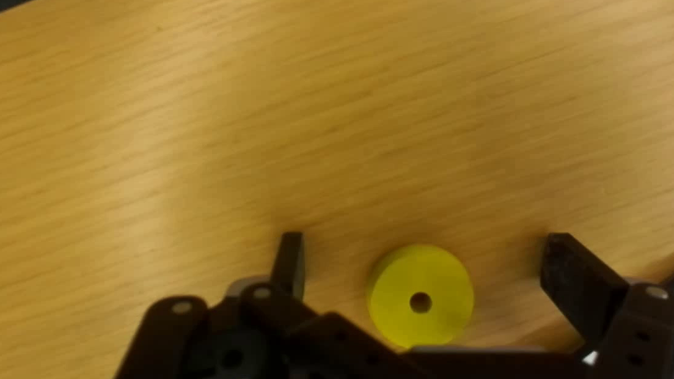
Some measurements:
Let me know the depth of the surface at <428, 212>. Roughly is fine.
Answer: about 16 cm
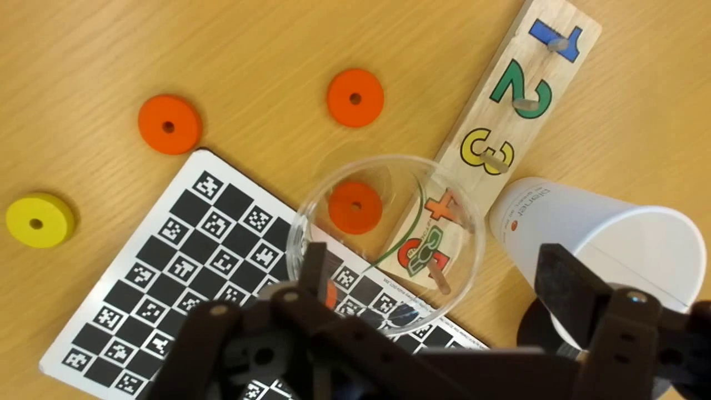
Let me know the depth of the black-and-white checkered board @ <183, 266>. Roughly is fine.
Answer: about 28 cm
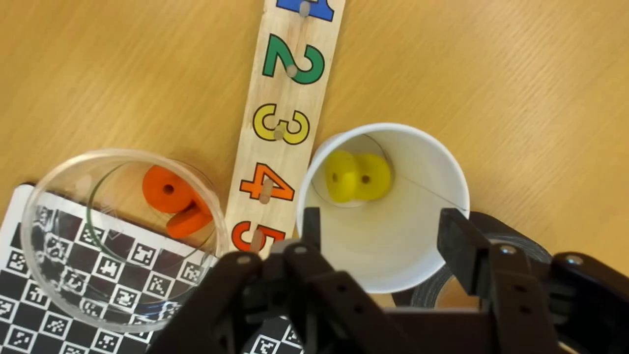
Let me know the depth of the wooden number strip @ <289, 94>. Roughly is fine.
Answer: about 26 cm
